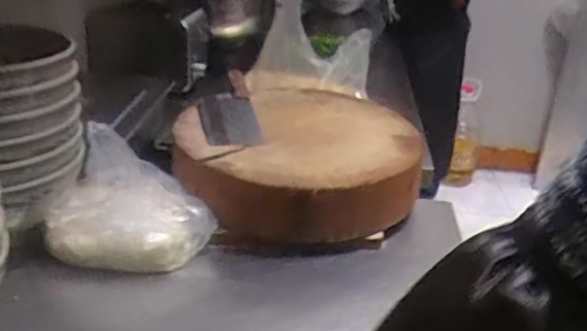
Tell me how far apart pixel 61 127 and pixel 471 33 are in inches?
66.79

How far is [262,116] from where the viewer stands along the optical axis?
1.033m

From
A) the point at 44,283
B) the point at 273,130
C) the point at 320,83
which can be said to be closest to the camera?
the point at 44,283

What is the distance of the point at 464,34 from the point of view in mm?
2090

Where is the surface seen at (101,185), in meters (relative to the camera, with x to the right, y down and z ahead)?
(-0.265, 0.027, 0.834)

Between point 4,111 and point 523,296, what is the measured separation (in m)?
0.625

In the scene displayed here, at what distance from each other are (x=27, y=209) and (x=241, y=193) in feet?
0.916

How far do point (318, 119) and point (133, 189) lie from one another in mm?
352

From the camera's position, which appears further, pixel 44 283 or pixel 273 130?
pixel 273 130

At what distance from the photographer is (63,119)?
0.797m

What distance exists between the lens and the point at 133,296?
2.615ft

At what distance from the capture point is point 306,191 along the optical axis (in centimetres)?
84.9

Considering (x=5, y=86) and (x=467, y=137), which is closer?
(x=5, y=86)

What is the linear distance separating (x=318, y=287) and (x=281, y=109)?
1.238 feet

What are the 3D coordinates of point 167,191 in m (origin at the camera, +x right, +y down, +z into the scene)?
(-0.175, 0.036, 0.840)

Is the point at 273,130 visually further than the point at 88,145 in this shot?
Yes

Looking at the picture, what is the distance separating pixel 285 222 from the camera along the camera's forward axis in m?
0.856

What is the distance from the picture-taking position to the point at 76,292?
781 mm

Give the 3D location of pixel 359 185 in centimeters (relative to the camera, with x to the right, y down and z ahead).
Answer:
(9.3, 2.8, 85.2)

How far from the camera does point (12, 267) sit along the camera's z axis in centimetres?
76.6

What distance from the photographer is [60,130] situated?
30.91 inches

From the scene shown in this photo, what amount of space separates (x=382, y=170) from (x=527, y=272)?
0.650 metres

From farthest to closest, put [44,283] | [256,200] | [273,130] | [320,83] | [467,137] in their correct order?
[467,137] > [320,83] > [273,130] > [256,200] > [44,283]
